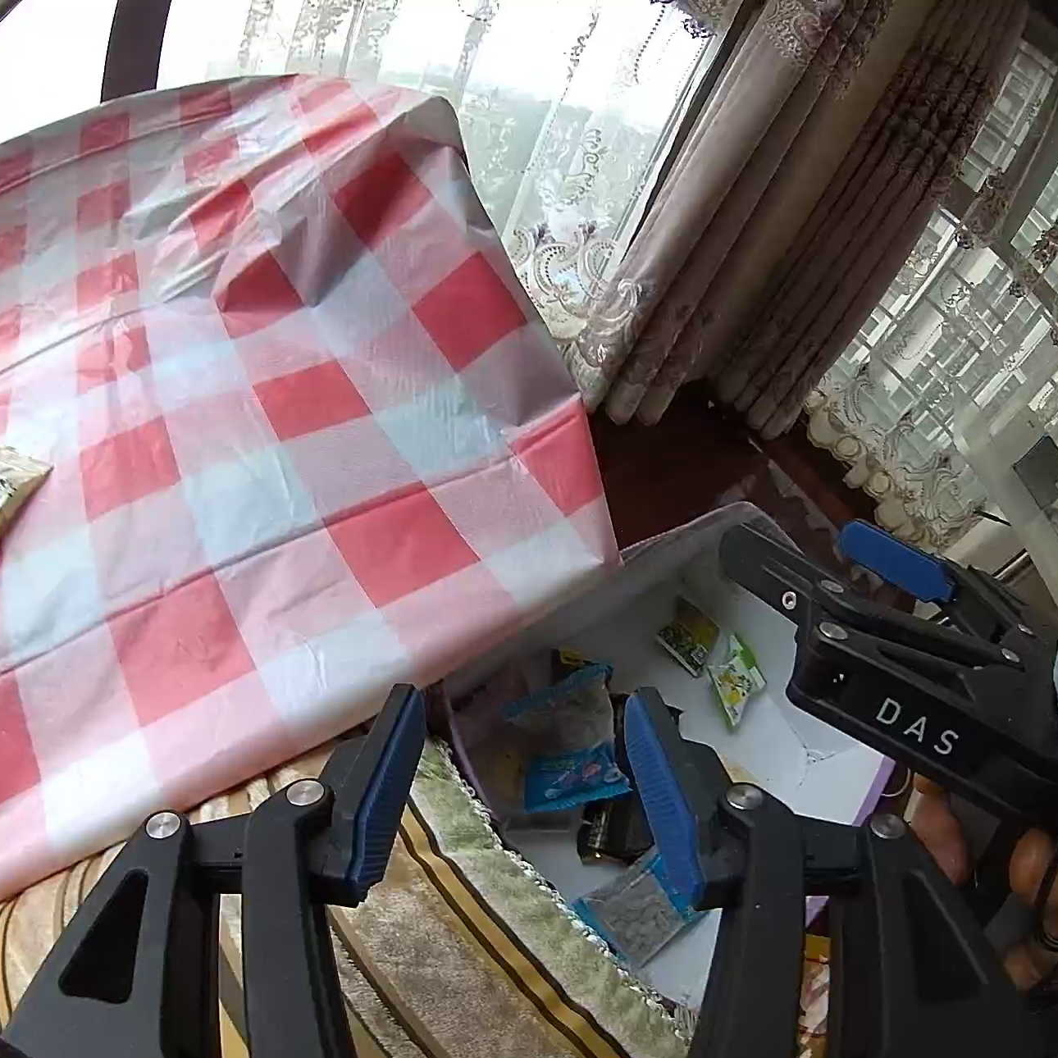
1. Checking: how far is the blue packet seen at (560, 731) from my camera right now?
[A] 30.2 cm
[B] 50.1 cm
A
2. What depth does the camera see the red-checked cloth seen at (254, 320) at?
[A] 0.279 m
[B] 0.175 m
A
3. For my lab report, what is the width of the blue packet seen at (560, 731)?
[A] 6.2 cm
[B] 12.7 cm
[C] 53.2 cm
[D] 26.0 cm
A
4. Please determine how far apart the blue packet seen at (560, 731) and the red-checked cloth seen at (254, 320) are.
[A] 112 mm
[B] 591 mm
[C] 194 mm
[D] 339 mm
D
